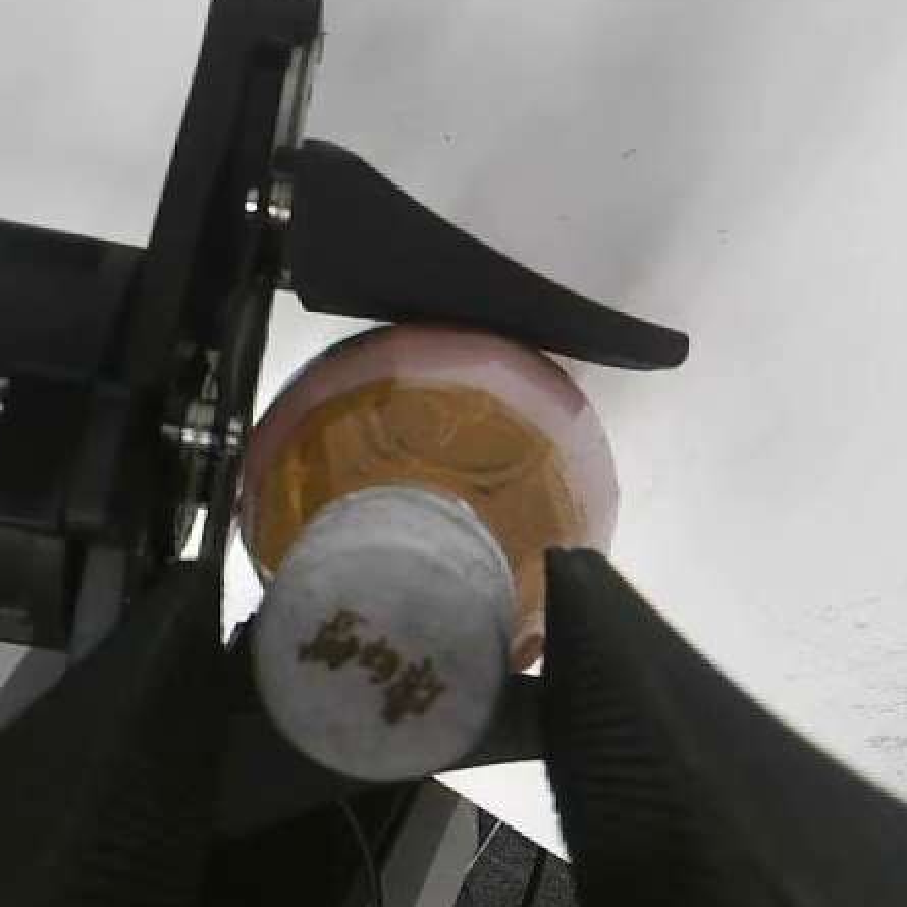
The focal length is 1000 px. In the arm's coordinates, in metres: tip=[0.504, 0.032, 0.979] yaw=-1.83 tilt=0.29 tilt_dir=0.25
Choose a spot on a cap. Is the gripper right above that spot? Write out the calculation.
Cap: at (382, 665)
Going straight down, the gripper lands at: (386, 630)
Error right in the picture ≈ 0.001 m
Error up in the picture ≈ 0.002 m
Picture right, in the arm's axes = (cos(yaw), sin(yaw)) = (cos(-1.83), sin(-1.83)) = (-0.256, -0.967)
Picture up, in the arm's axes = (-sin(yaw), cos(yaw)) = (0.967, -0.256)
Move = error right × picture right + error up × picture up = 0.001 × (-0.256, -0.967) + 0.002 × (0.967, -0.256) = (0.002, -0.001) m
New position = tip + move = (0.504, 0.032) + (0.002, -0.001) = (0.506, 0.031) m
Distance to move = √(0.002² + (-0.001)²) = 0.002 m
Lined up (within 0.02 m)? 0.002 < 0.02, so yes
